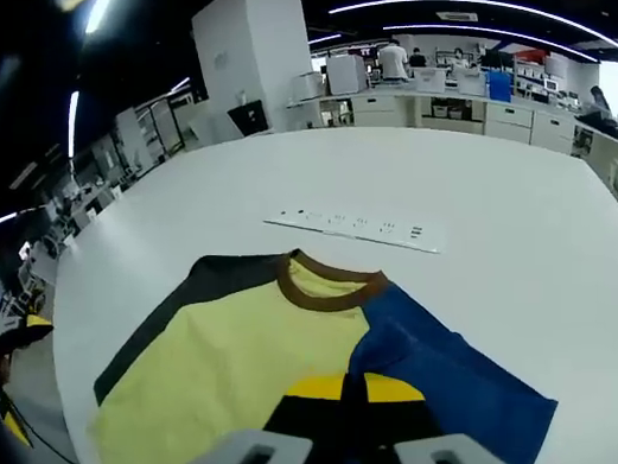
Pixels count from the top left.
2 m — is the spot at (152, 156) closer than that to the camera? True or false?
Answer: false
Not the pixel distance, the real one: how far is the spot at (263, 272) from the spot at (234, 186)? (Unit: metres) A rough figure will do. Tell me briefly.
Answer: About 0.38 m.
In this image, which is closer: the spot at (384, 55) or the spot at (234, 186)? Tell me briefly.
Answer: The nearer one is the spot at (234, 186).
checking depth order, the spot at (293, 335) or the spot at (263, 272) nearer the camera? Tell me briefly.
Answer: It's the spot at (293, 335).
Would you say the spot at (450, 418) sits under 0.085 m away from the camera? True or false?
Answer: false
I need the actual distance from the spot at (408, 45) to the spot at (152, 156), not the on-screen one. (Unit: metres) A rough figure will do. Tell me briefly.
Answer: 6.56 m
